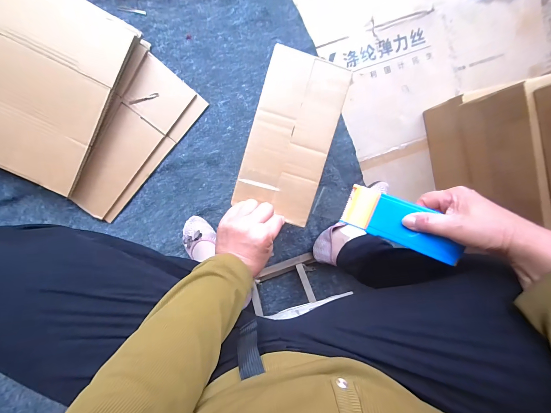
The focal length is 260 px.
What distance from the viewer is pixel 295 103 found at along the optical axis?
40.4 cm

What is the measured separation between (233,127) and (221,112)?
0.150 ft

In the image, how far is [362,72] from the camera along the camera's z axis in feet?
2.128

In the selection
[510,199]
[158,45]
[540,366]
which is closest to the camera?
[540,366]

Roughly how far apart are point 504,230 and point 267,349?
0.296 metres

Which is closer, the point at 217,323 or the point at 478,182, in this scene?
the point at 217,323

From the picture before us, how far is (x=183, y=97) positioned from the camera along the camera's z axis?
60.9cm

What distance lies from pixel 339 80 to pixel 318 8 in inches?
14.42

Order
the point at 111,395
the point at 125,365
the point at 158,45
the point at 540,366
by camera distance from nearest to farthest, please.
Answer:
the point at 111,395 → the point at 125,365 → the point at 540,366 → the point at 158,45

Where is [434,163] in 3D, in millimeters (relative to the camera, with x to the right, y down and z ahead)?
(418, -113, 674)

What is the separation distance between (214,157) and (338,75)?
0.352m

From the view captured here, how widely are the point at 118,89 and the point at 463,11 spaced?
871mm

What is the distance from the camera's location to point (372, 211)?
0.363 metres

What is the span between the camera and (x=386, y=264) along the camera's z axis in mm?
492

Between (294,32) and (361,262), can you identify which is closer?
(361,262)

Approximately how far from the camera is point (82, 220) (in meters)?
0.634

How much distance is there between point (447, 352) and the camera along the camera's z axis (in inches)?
12.48

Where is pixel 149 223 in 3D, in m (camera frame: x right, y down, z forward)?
(-0.318, 0.043, 0.647)

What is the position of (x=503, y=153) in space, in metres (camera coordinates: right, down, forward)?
(0.426, -0.100, 0.479)

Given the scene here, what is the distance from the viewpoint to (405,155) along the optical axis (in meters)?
0.679

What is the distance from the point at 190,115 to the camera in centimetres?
62.1

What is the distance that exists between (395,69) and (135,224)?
768 millimetres

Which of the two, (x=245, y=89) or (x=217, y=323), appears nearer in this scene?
(x=217, y=323)
